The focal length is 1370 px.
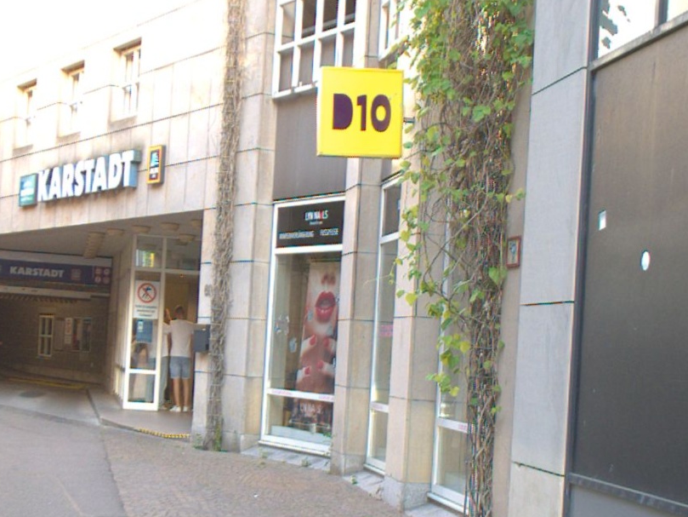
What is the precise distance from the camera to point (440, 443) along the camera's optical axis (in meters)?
12.9

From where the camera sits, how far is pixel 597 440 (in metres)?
8.07

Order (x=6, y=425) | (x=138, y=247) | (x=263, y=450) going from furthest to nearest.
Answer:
(x=138, y=247) → (x=6, y=425) → (x=263, y=450)

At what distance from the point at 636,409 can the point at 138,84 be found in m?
16.2

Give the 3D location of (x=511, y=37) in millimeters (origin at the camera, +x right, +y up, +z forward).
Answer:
(1181, 1486, 9987)

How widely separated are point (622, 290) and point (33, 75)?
800 inches

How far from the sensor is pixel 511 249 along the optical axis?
10.1 m

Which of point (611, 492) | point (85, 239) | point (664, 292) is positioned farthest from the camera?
point (85, 239)

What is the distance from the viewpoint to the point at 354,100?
526 inches

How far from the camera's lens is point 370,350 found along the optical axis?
16.0 m

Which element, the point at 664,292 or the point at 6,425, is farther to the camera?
the point at 6,425

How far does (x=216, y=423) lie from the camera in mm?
18895

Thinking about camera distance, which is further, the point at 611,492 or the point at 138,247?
the point at 138,247

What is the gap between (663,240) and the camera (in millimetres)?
7398

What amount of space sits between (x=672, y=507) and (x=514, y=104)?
11.8ft

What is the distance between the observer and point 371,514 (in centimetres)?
1202

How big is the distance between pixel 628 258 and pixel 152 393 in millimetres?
18606

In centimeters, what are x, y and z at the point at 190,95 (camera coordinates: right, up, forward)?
(-229, 230, 2049)

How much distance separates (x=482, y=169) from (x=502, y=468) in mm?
2066

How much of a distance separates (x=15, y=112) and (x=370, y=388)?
1388 cm

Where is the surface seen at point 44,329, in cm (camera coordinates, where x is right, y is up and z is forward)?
(-864, -192, 3914)

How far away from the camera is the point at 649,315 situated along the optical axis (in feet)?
24.9

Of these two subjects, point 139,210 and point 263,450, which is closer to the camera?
point 263,450
